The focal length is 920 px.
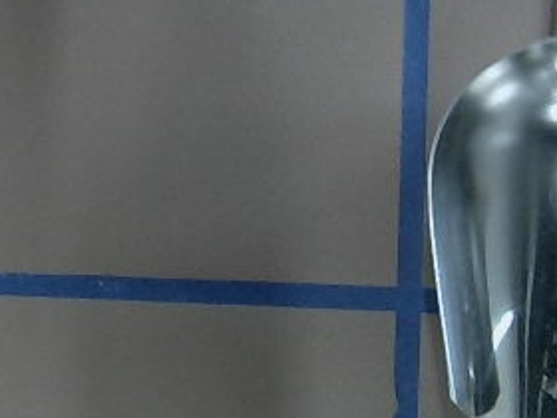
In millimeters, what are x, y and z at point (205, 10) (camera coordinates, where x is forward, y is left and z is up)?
(389, 31, 83)

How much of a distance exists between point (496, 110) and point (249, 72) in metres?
0.106

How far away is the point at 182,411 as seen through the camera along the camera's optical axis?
1.234ft

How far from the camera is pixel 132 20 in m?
0.391

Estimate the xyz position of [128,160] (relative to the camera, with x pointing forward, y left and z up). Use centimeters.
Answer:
(38.6, 6.4, 2.1)

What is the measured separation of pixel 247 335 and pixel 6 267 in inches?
4.22

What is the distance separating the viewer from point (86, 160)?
0.388 m

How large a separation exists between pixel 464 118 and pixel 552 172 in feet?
0.120

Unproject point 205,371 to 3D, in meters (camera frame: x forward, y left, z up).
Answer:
(0.377, 0.030, -0.067)

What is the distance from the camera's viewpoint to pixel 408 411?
0.369 meters

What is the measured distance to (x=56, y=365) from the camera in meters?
0.382

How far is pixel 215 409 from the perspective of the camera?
0.375 metres

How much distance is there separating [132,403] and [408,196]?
0.467 ft

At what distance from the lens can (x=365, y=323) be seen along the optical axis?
0.373 metres

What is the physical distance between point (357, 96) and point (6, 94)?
0.150m

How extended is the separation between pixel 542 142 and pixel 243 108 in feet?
0.397

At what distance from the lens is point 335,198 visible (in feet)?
1.241

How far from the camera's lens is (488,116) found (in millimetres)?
333
